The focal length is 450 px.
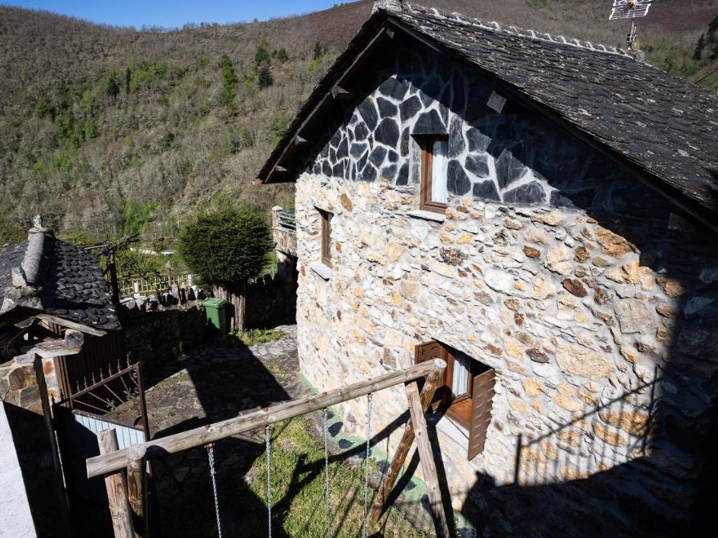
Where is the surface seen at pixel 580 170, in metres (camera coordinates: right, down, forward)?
(1.92, -0.86, 3.91)

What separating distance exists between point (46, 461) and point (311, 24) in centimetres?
5407

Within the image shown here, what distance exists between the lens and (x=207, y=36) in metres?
46.8

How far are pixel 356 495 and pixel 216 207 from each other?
18.4 metres

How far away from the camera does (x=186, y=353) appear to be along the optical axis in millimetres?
11802

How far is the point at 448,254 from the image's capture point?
17.7 feet

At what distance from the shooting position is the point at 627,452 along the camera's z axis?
155 inches

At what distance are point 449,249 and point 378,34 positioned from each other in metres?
2.79

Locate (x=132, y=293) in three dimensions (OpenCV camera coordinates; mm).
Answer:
(-6631, 701, 13082)

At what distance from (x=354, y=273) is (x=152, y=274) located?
1007 cm

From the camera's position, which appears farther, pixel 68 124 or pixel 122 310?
pixel 68 124

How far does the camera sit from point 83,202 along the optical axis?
25749mm

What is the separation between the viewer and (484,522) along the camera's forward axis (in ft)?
18.2

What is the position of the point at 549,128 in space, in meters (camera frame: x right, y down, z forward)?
(1.74, -1.29, 4.11)

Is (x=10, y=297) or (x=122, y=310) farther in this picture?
(x=122, y=310)

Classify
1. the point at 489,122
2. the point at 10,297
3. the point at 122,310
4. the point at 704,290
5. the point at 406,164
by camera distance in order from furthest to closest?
the point at 122,310 → the point at 406,164 → the point at 489,122 → the point at 10,297 → the point at 704,290

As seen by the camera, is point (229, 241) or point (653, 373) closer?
point (653, 373)

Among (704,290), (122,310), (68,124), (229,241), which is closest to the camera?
(704,290)

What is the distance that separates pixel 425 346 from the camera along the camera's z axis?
19.2 ft

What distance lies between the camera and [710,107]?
645cm

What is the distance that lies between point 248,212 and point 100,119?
26.3 metres

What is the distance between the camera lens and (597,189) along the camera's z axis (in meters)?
3.82

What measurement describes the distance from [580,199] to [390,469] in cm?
388
